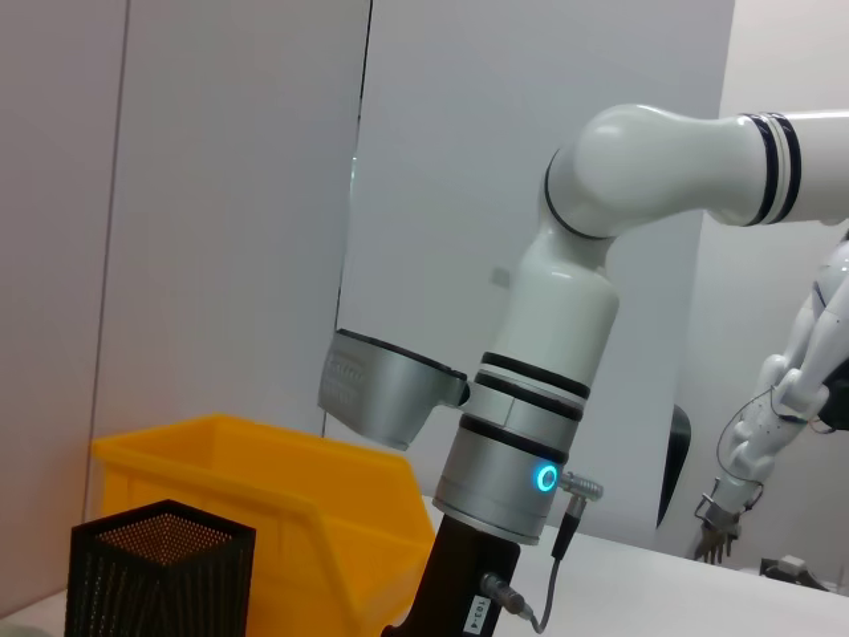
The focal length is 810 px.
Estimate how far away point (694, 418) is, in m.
2.531
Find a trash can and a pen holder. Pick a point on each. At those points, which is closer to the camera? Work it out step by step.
Trash can: pixel (265, 491), depth ≈ 51.1 cm
Pen holder: pixel (159, 571), depth ≈ 40.6 cm
Comparison: 40.6 < 51.1
Closer to the camera: pen holder
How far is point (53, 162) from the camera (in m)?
0.533
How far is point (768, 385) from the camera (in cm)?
210.2
